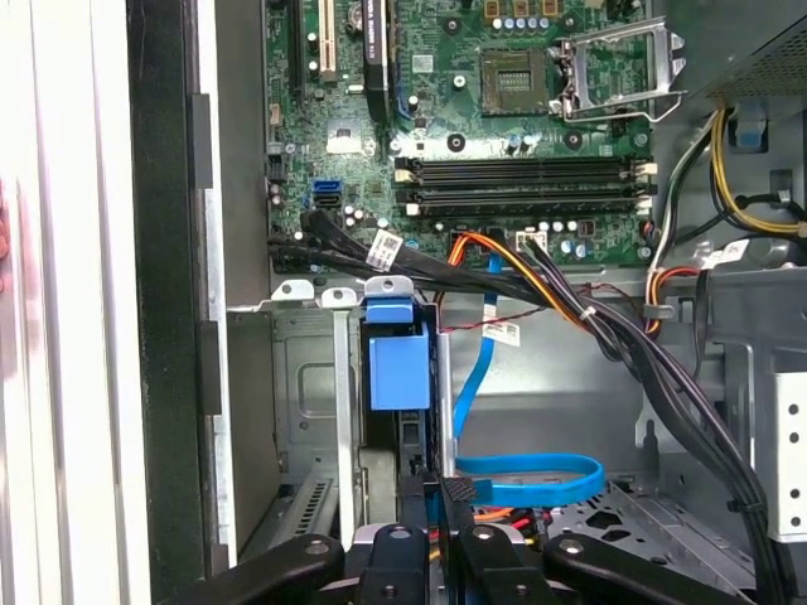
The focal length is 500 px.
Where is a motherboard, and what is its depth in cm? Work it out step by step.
Location: (419, 129)
Edge pixels: (269, 134), (650, 134)
Size in the image = 650 − 269 = 381 px
Real size ≈ 24.4 cm
Distance from the camera = focal length × real size ÷ size in the image = 500 × 24.4 ÷ 381 = 32.0 cm
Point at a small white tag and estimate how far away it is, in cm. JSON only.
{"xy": [385, 246], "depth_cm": 24.8}
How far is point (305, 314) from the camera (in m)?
0.33
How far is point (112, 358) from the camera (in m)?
0.34
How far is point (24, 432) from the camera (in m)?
0.34
